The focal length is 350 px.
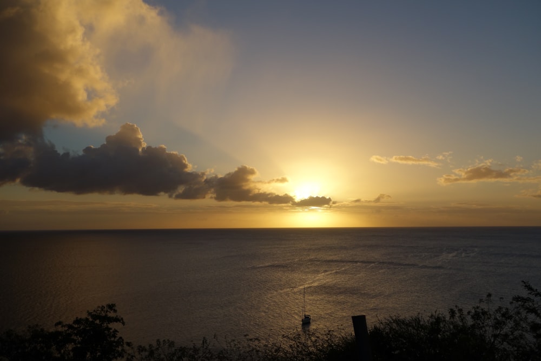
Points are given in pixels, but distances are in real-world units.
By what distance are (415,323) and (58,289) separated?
75.9 m

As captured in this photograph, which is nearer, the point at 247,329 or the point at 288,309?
the point at 247,329

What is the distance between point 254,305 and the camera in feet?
198

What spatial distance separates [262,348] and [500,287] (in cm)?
5767

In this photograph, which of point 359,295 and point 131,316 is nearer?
point 131,316

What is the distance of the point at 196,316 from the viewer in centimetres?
5375

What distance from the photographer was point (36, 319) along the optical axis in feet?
171

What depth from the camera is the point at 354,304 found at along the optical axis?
60.6 m

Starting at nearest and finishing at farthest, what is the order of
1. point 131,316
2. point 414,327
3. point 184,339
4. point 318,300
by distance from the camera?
point 414,327
point 184,339
point 131,316
point 318,300

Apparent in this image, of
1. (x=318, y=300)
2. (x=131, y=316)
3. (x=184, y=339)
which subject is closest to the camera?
(x=184, y=339)

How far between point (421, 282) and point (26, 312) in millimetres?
76538

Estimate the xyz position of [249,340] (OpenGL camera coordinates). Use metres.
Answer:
(-2.54, -19.50, -43.31)

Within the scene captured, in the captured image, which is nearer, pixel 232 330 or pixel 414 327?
pixel 414 327

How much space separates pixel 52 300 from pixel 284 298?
4265 cm

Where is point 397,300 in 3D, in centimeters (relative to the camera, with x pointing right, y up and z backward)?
(2277, -2146, -6362)

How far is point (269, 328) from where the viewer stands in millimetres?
47781

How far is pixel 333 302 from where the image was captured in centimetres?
6250

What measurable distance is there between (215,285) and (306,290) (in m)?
20.4

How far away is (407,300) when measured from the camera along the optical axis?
2484 inches

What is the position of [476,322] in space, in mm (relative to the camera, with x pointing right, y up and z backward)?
(14489, -10015, -24953)

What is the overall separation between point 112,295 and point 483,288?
242ft

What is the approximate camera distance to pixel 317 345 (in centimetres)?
3991

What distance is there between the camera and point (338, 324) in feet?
162
